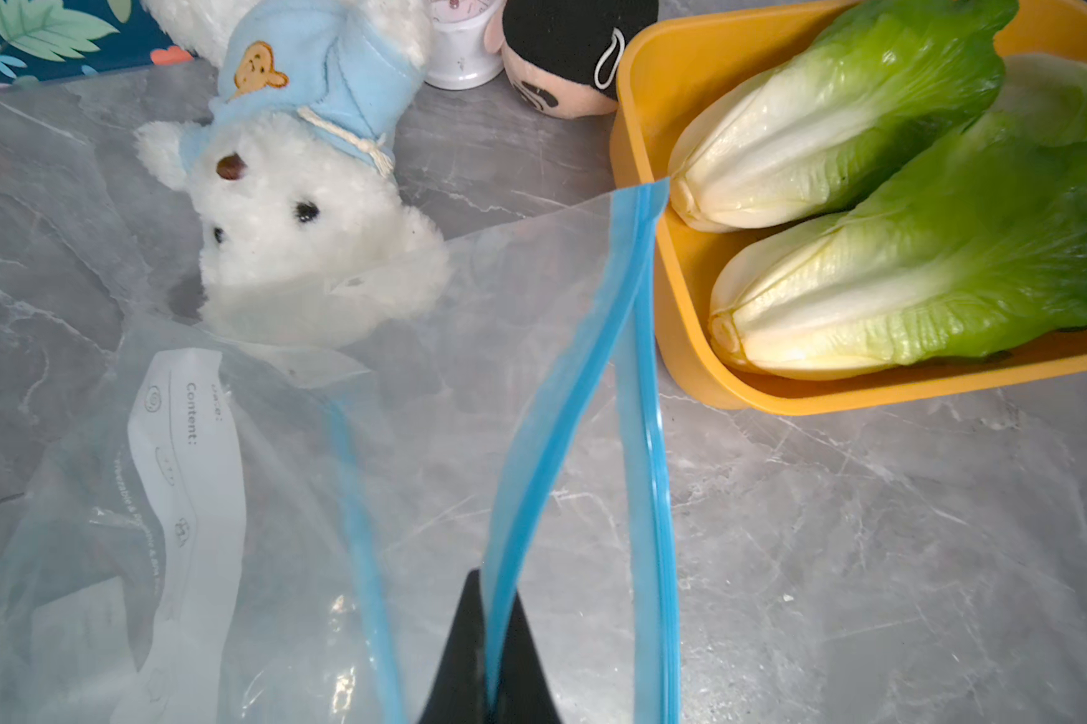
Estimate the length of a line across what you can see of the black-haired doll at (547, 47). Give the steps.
Physical span ≈ 10.1 cm
Opposite edges: (483, 47), (626, 47)
Apparent span = 626 - 483 = 143 px
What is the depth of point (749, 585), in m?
0.256
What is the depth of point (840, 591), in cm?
25.6
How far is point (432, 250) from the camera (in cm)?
25.8
